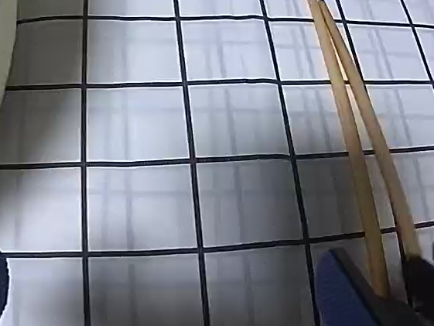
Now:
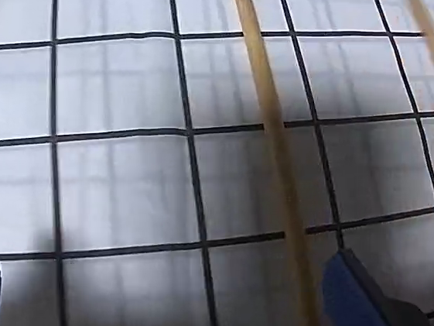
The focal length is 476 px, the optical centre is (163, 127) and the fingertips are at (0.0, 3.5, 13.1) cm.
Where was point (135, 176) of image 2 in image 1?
[256, 190]
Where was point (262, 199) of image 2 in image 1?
[343, 208]
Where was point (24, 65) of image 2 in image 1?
[162, 101]
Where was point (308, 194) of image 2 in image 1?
[377, 205]
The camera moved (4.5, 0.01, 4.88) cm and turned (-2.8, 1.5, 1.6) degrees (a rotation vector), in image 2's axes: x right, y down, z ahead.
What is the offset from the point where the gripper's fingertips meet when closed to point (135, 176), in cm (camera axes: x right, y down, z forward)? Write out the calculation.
In image 1: (256, 190)
Lens distortion: small
Without the rotation = (256, 190) rotated by (2.8, -1.5, -1.6) degrees = (244, 164)
Disparity in x = 244 − 135 = 109 px
Pixels from centre = 244 − 163 = 81 px
Depth = (focal length × move right − pixels from centre × move ahead) ÷ disparity = (476 × 4.5 − 81 × 4.88) ÷ 109 = (2142 − 395.28) ÷ 109 = 1746.72 ÷ 109 = 16.0 cm
Right of the camera = (x − centre x) × depth ÷ focal length = (135 − 163) × 16.0 ÷ 476 = -0.9 cm
Down from the camera = (y − centre y) × depth ÷ focal length = (176 − 127) × 16.0 ÷ 476 = 1.6 cm
Offset = (right, down, depth) − fingertips = (-0.9, 1.6, 16.0) − (0.0, 3.5, 13.1) = (-0.9, -1.9, 2.9) cm
If I closed now, would that point be between the fingertips? no
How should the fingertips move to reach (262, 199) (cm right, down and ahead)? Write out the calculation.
In image 1: (343, 208)
Lens distortion: too large to triangulate
Depth by eye ≈ 15.7 cm
Right of the camera = (x − centre x) × depth ÷ focal length = (262 − 163) × 15.7 ÷ 476 = 3.3 cm
Down from the camera = (y − centre y) × depth ÷ focal length = (199 − 127) × 15.7 ÷ 476 = 2.4 cm
Offset = (right, down, depth) − fingertips = (3.3, 2.4, 15.7) − (0.0, 3.5, 13.1) = (3.3, -1.1, 2.6) cm
If I closed now, would that point be between the fingertips? no
